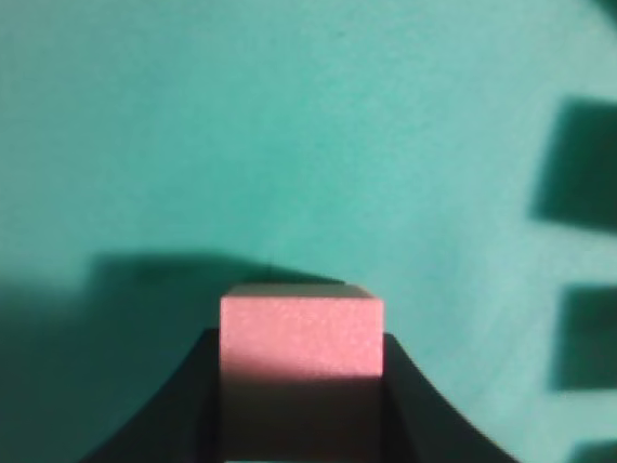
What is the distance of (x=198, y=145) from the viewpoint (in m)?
0.120

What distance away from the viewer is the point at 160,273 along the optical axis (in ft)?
0.411

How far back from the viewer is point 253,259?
12.7 centimetres

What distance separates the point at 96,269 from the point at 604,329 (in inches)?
5.08

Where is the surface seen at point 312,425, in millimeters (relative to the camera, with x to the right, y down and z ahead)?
(1, 35, 99)

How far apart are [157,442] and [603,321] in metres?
0.118

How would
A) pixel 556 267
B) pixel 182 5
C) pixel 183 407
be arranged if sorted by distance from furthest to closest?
pixel 556 267
pixel 182 5
pixel 183 407

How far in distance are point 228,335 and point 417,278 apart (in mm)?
55

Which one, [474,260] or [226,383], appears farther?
[474,260]

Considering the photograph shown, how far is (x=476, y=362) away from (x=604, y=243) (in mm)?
44

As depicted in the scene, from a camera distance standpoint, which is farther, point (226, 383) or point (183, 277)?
point (183, 277)

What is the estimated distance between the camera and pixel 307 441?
0.099 metres

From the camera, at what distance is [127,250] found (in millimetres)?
123

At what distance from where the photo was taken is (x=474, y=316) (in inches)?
5.39

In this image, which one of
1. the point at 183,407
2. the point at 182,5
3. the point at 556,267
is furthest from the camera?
the point at 556,267

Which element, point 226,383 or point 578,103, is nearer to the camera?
point 226,383

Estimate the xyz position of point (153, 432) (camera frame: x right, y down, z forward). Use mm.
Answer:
(-23, 29, 79)

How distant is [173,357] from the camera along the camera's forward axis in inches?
5.11

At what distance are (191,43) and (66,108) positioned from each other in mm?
31

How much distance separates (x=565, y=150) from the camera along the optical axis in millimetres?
130

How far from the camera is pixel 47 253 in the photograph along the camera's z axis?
0.121 m

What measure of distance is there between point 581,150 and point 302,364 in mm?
87

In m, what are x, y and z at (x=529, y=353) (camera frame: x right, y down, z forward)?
(0.058, 0.032, 0.141)
